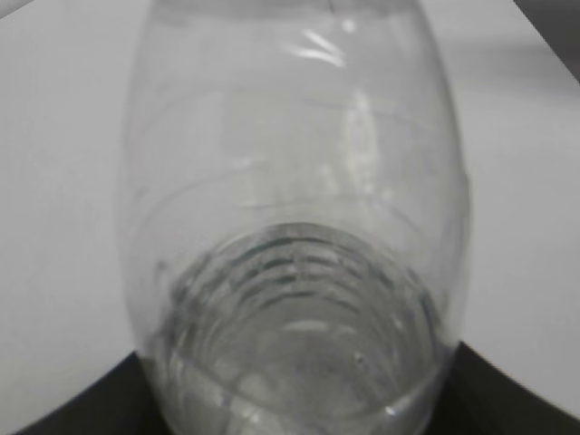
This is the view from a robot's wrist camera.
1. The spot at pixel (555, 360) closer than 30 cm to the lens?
yes
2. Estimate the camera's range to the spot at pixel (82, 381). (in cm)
15.9 cm
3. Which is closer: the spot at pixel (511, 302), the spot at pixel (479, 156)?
the spot at pixel (511, 302)
